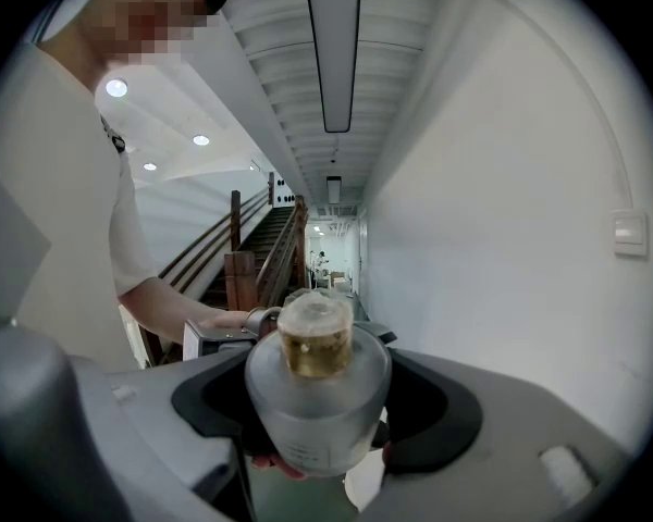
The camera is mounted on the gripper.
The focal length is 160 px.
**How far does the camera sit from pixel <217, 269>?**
271.4 cm.

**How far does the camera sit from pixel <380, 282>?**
235.2 cm.

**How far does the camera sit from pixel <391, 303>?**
181.2 cm.

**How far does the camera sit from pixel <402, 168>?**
133.7 cm.

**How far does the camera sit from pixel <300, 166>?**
247.1 cm.

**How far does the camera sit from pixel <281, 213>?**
531.7 cm.

